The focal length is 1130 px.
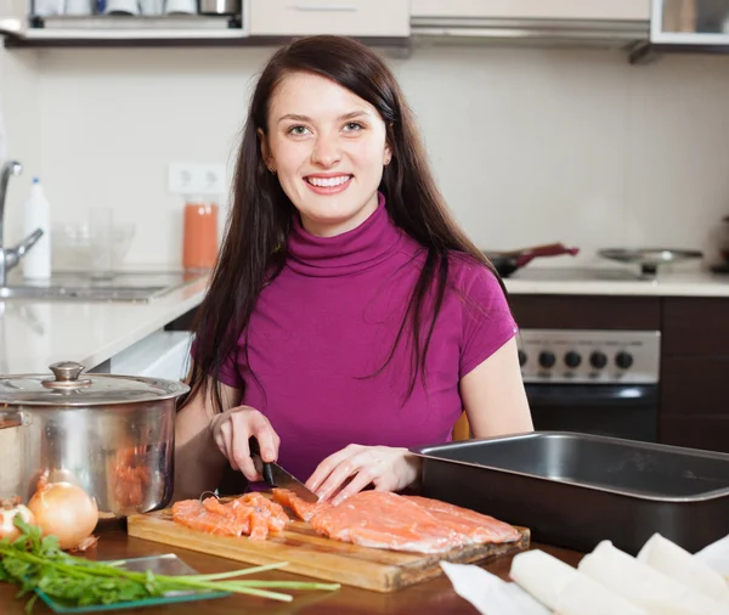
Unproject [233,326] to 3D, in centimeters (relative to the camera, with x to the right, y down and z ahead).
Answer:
(-20, 3, 175)

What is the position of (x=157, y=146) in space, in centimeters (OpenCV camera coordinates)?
(-68, -53, 373)

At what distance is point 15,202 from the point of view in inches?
136

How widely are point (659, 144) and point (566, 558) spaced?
290cm

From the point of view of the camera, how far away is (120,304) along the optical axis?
2.56 m

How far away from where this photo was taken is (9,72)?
11.2ft

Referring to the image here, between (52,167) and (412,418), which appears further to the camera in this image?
(52,167)

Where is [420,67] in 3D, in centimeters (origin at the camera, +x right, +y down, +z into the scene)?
(18, -78, 367)

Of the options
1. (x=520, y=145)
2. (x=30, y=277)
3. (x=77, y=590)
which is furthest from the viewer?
(x=520, y=145)

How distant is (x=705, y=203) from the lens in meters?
3.70

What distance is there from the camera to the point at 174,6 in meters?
3.28

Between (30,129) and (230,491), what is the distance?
7.53 ft

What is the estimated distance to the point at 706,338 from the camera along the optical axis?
317 centimetres

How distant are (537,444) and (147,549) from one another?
418mm

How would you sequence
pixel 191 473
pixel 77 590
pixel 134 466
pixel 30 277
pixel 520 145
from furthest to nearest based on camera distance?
pixel 520 145 → pixel 30 277 → pixel 191 473 → pixel 134 466 → pixel 77 590

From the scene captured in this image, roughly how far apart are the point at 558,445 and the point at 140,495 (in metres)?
0.43

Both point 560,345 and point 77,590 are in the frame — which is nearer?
point 77,590

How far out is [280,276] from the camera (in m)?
1.79

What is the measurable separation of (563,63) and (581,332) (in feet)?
3.22

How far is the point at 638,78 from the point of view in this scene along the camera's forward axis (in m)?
3.66

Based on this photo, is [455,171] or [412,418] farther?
[455,171]

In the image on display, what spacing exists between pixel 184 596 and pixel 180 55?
120 inches

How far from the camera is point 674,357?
3186mm
